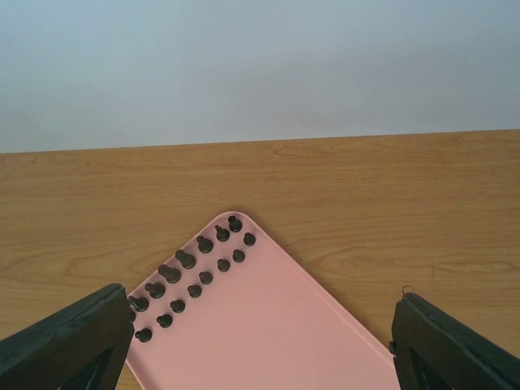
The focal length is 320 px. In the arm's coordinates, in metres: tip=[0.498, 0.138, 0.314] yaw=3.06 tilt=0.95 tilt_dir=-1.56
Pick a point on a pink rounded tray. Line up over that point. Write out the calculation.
Pink rounded tray: pixel (264, 328)
Going straight down, the gripper lands at: (297, 350)
Error right in the picture ≈ -0.038 m
Error up in the picture ≈ 0.022 m
Picture right, in the arm's axes = (cos(yaw), sin(yaw)) = (cos(3.06), sin(3.06)) = (-0.997, 0.082)
Picture up, in the arm's axes = (-sin(yaw), cos(yaw)) = (-0.082, -0.997)
Move = error right × picture right + error up × picture up = -0.038 × (-0.997, 0.082) + 0.022 × (-0.082, -0.997) = (0.036, -0.025) m
Target = tip + move = (0.498, 0.138) + (0.036, -0.025) = (0.534, 0.113) m
Length of the move = √(0.036² + (-0.025)²) = 0.044 m
Lined up before the move (within 0.02 m)? 0.044 ≥ 0.02, so no
